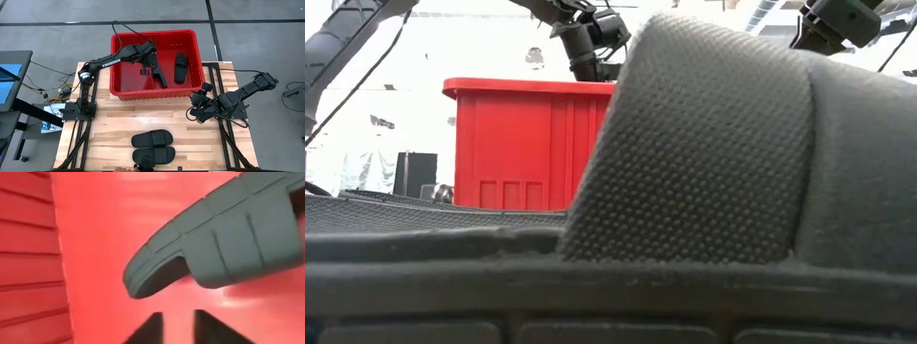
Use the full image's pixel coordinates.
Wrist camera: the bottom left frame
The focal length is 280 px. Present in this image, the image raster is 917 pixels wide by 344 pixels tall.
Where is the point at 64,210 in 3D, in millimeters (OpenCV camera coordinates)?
(-102, -54, 332)

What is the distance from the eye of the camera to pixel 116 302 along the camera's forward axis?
304 millimetres

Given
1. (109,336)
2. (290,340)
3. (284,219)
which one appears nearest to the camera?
(284,219)

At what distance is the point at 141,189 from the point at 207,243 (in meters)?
0.15

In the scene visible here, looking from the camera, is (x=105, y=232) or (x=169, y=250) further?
(x=105, y=232)

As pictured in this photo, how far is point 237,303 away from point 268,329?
35 mm

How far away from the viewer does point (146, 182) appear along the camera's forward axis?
0.965 feet

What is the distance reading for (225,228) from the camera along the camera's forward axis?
16.7cm

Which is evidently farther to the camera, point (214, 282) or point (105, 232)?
point (105, 232)

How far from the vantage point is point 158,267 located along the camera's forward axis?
181 mm

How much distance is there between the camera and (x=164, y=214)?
0.29 meters

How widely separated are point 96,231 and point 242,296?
16.9 cm

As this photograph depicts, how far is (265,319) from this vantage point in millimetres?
244

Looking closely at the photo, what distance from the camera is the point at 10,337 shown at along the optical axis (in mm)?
256

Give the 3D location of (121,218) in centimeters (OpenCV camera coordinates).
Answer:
(-3.3, -4.1, 30.4)

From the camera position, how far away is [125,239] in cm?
30.2

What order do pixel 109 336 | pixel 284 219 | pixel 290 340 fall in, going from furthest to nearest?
pixel 109 336, pixel 290 340, pixel 284 219

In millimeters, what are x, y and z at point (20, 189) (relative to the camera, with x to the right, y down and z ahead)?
(-138, -72, 300)

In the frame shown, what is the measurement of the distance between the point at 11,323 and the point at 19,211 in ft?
0.37

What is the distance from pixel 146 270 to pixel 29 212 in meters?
0.18

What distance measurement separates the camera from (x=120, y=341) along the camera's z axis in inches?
11.82

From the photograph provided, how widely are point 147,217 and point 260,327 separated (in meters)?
0.15

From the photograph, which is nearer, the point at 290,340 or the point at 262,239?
the point at 262,239
